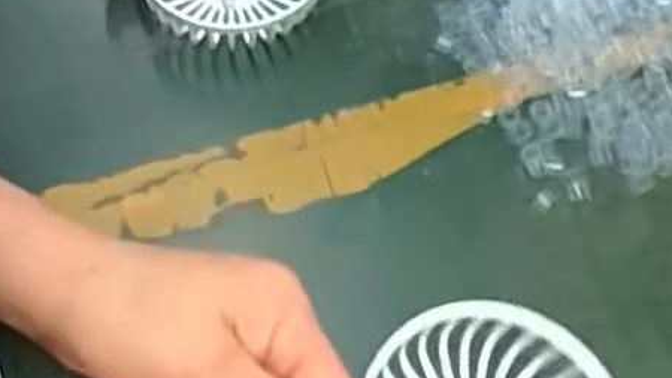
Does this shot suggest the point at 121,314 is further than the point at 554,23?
No

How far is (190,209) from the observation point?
0.424 metres

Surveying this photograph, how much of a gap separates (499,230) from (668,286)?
0.068m

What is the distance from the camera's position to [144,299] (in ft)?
1.032

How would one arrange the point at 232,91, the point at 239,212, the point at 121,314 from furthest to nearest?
the point at 232,91 > the point at 239,212 > the point at 121,314

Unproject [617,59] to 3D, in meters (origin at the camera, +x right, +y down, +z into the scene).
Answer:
(0.124, -0.059, 0.459)

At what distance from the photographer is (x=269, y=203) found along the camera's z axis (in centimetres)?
42.5

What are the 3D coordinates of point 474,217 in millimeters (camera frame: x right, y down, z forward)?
(58, 12, 437)

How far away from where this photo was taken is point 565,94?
0.451 metres

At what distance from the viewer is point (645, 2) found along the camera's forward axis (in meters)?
0.465

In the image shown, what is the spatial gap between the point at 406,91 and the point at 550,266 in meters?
0.097

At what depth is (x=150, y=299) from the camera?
31.5 centimetres

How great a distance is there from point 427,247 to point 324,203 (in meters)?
0.047

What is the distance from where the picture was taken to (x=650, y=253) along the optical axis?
1.419 feet

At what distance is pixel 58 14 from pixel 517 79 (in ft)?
0.723

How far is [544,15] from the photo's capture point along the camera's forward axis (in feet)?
1.496

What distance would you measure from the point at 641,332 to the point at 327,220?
0.433 feet

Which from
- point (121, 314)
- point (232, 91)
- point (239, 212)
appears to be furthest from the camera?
point (232, 91)

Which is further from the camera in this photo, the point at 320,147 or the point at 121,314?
the point at 320,147

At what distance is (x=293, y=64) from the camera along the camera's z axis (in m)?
0.463

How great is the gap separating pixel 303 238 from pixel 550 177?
0.109 metres

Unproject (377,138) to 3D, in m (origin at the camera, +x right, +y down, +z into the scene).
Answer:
(0.018, -0.023, 0.444)

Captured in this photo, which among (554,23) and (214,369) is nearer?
(214,369)
